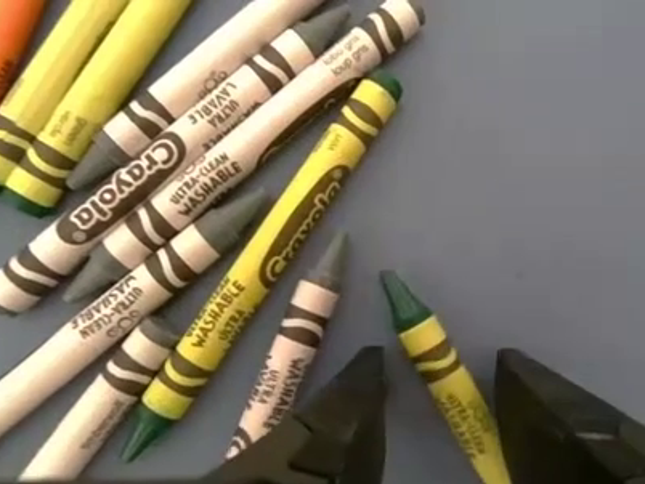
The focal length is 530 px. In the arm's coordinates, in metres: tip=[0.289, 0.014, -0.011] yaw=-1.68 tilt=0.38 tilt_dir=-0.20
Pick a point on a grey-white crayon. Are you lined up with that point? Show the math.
Grey-white crayon: at (316, 295)
Spot straight below the gripper: (448, 375)
Error right in the image ≈ -0.027 m
Error up in the image ≈ 0.016 m
Image right, in the arm's axes = (cos(yaw), sin(yaw)) = (cos(-1.68), sin(-1.68)) = (-0.109, -0.994)
Image up, in the arm's axes = (-sin(yaw), cos(yaw)) = (0.994, -0.109)
Move = error right × image right + error up × image up = -0.027 × (-0.109, -0.994) + 0.016 × (0.994, -0.109) = (0.019, 0.025) m
Goal = tip + move = (0.289, 0.014) + (0.019, 0.025) = (0.308, 0.039) m
Distance to move = √(0.019² + 0.025²) = 0.031 m
Lined up (within 0.02 m)? 0.031 ≥ 0.02, so no
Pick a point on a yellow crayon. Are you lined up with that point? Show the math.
Yellow crayon: at (141, 31)
Spot straight below the gripper: (448, 375)
Error right in the image ≈ -0.061 m
Error up in the image ≈ 0.067 m
Image right, in the arm's axes = (cos(yaw), sin(yaw)) = (cos(-1.68), sin(-1.68)) = (-0.109, -0.994)
Image up, in the arm's axes = (-sin(yaw), cos(yaw)) = (0.994, -0.109)
Move = error right × image right + error up × image up = -0.061 × (-0.109, -0.994) + 0.067 × (0.994, -0.109) = (0.073, 0.053) m
Goal = tip + move = (0.289, 0.014) + (0.073, 0.053) = (0.362, 0.067) m
Distance to move = √(0.073² + 0.053²) = 0.090 m
Lined up (within 0.02 m)? 0.090 ≥ 0.02, so no
